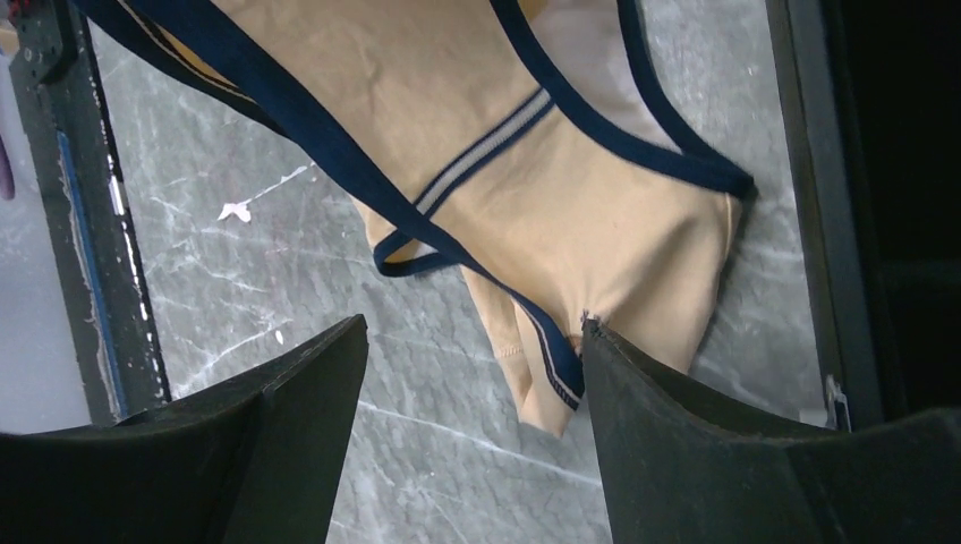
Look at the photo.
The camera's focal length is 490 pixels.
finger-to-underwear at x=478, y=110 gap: 81 millimeters.
